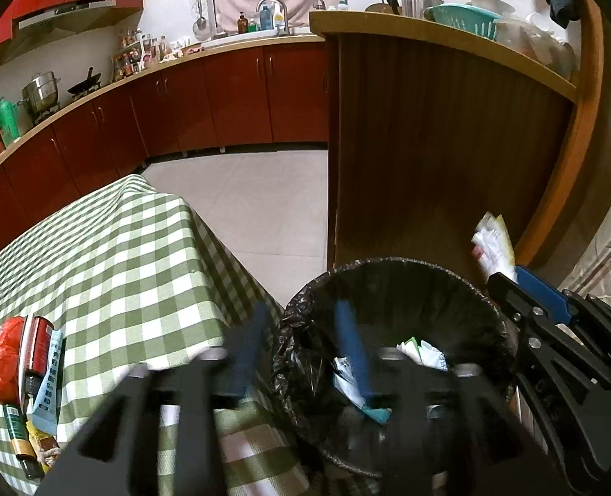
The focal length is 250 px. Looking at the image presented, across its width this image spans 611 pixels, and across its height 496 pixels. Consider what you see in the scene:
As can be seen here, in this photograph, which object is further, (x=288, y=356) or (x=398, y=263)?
(x=398, y=263)

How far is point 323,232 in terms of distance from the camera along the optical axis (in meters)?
1.072

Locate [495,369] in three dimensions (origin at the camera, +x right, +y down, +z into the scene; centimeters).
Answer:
(17.8, 11.5, 16.7)

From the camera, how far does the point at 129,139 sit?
1.378 m

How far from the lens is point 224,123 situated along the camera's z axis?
1461 millimetres

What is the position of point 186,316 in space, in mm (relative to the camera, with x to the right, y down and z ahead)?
(-76, 44, 145)

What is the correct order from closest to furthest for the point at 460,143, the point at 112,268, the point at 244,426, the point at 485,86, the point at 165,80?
the point at 244,426 < the point at 112,268 < the point at 485,86 < the point at 460,143 < the point at 165,80

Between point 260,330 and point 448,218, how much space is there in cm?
57.1

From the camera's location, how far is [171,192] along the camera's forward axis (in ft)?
4.463

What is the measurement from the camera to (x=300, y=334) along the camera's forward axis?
8.28 inches

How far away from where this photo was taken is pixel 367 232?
59.4 centimetres

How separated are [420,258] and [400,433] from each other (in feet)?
2.167

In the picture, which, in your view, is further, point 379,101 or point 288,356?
point 379,101

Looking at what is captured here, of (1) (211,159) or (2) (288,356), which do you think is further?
(1) (211,159)

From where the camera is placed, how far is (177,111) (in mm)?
1373

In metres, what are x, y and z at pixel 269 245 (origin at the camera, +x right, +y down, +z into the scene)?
(-0.146, -0.012, 1.035)

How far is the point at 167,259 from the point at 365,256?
545mm

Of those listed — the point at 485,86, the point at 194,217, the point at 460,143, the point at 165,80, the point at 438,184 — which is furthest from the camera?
the point at 165,80

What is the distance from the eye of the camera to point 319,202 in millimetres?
1212

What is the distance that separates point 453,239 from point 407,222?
150 mm

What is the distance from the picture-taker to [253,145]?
1.704 metres

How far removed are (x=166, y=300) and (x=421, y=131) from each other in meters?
0.465

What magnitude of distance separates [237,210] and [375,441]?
1164 mm
